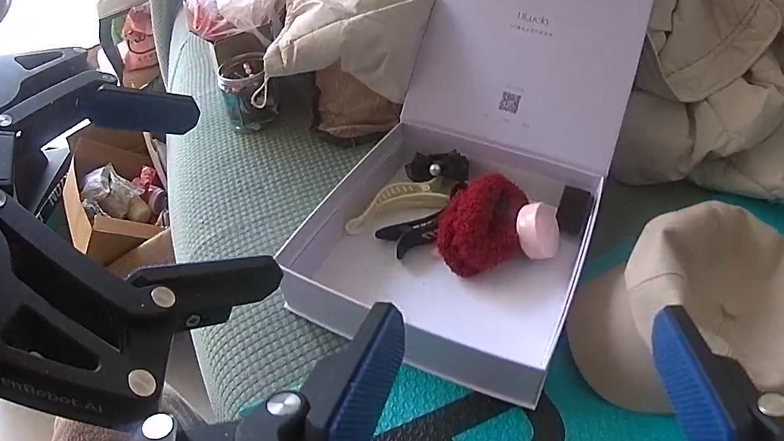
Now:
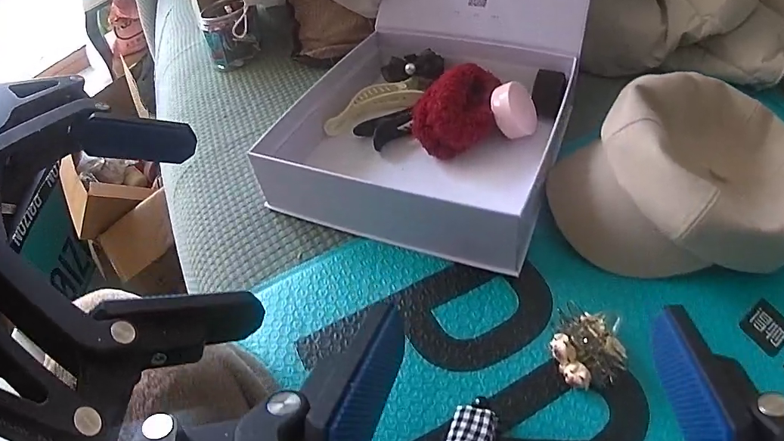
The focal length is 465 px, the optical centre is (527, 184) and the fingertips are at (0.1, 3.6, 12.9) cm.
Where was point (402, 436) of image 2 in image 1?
out of view
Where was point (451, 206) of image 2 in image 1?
[479, 354]
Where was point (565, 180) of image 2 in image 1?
[585, 315]
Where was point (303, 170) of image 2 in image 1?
[328, 292]
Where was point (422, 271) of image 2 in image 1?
[444, 398]
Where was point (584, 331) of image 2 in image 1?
out of view
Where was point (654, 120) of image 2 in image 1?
[677, 272]
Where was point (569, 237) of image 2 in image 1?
[583, 370]
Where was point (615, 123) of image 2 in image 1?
[639, 270]
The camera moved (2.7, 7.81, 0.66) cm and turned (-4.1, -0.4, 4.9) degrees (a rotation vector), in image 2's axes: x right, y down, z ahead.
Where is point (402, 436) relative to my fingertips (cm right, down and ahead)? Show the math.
In image 1: out of view, so can't triangulate
Depth by eye ≈ 23.4 cm
Right of the camera ≈ -7.3 cm
Down from the camera ≈ 14.6 cm
From the fingertips = (right, down, depth) - fingertips = (-7.3, 14.6, 23.4) - (0.1, 3.6, 12.9) = (-7.4, 11.0, 10.5) cm
Would closing now pinch that exact spot? no
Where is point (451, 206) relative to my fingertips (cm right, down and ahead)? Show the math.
In image 1: (479, 354)
Lens distortion: too large to triangulate
Depth by eye ≈ 28.8 cm
Right of the camera = (x - centre x) · depth / focal length = (451 - 527) · 28.8 / 465 = -4.7 cm
Down from the camera = (y - centre y) · depth / focal length = (206 - 184) · 28.8 / 465 = 1.4 cm
From the fingertips = (right, down, depth) - fingertips = (-4.7, 1.4, 28.8) - (0.1, 3.6, 12.9) = (-4.8, -2.2, 15.9) cm
Would closing now pinch that exact spot? no
